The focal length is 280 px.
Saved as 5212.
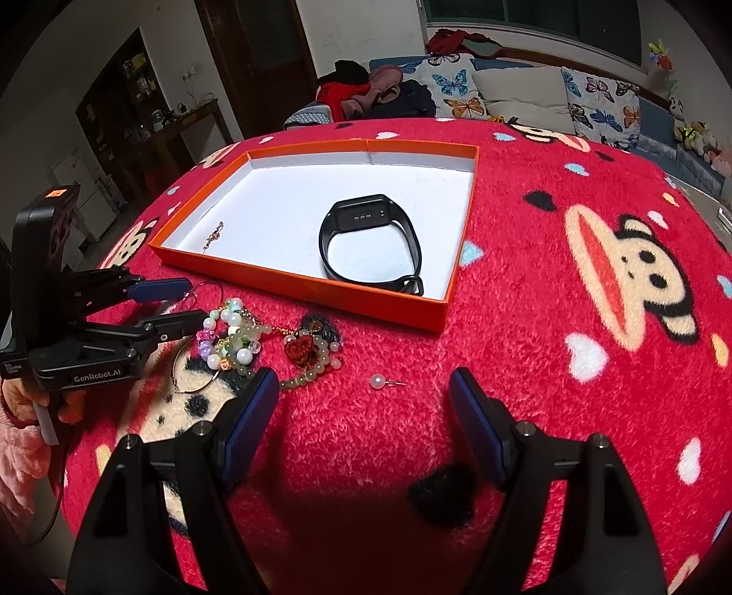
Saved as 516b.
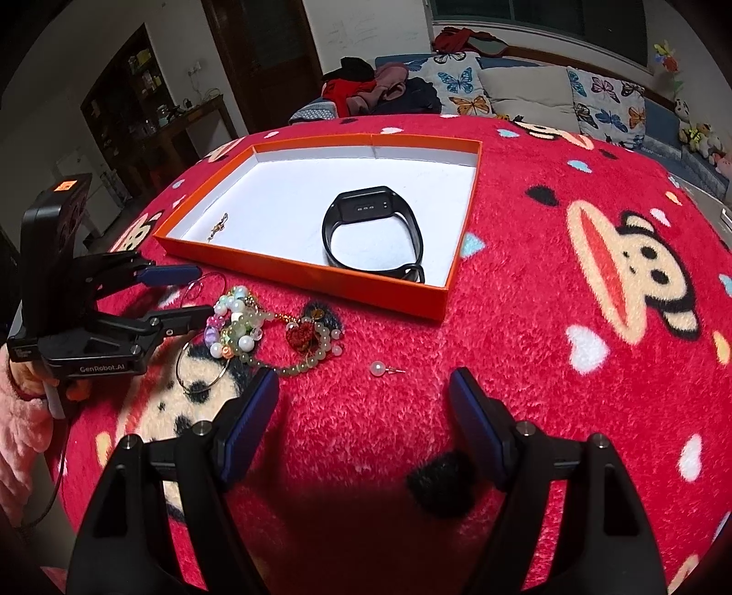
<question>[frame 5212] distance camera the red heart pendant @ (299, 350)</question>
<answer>About 15.0cm.</answer>
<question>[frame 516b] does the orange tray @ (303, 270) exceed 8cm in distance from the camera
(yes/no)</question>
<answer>Yes</answer>
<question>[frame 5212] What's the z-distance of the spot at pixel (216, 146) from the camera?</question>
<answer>Roughly 220.3cm from the viewpoint.</answer>
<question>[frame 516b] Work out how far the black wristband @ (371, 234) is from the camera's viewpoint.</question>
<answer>Estimated at 20.4cm.</answer>
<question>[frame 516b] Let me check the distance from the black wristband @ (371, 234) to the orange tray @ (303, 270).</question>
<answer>Just about 6.8cm.</answer>
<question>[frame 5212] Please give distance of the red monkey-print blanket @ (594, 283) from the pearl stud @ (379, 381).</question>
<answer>Around 16.3cm.</answer>
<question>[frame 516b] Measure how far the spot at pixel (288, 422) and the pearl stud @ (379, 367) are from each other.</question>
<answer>I get 5.6cm.</answer>
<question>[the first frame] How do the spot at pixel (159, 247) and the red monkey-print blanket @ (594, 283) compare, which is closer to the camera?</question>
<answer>The red monkey-print blanket @ (594, 283) is nearer.</answer>
